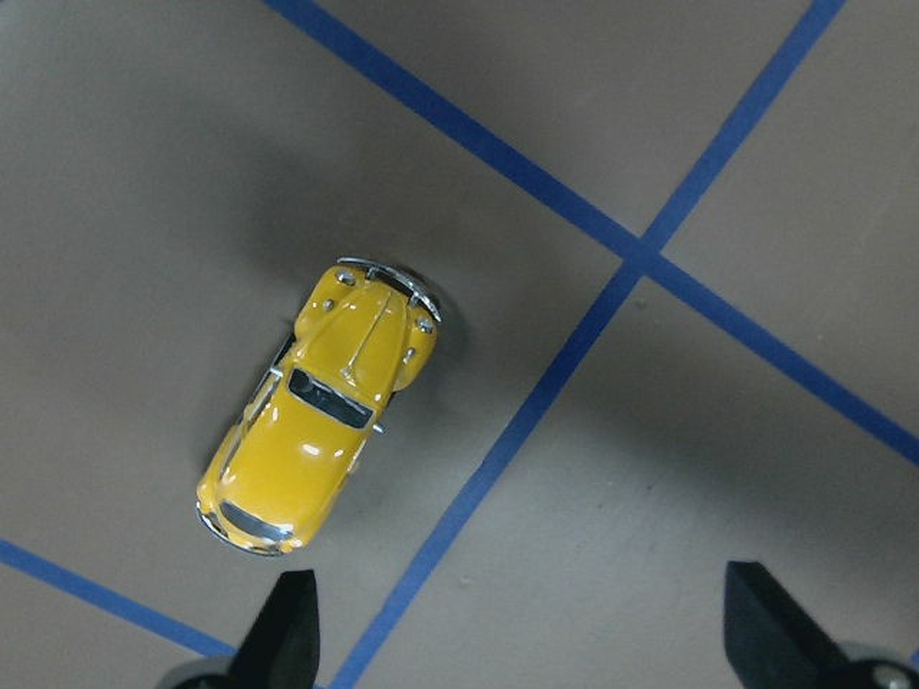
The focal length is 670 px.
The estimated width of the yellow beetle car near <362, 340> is 4.4 centimeters.
